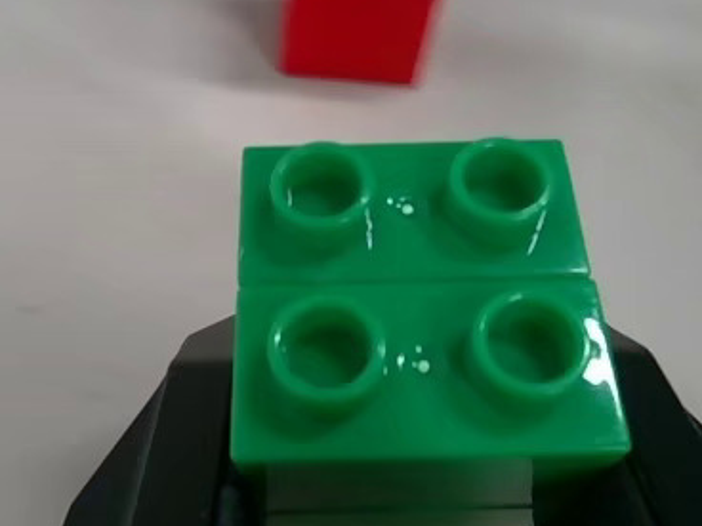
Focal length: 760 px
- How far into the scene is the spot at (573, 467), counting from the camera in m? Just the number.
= 0.07
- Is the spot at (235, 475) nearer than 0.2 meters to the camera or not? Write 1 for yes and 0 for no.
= 1
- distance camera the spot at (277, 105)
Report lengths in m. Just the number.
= 0.15
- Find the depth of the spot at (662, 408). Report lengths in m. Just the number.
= 0.07
